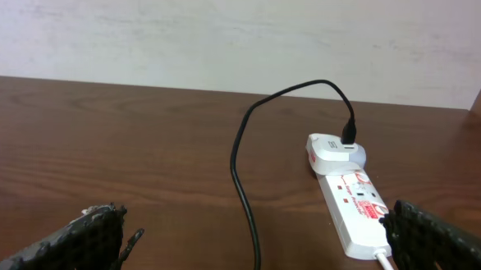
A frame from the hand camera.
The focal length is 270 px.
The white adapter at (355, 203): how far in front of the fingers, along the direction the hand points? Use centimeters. 17.6 centimeters.
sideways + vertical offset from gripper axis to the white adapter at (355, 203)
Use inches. Right 4.8 inches, down 5.2 inches.
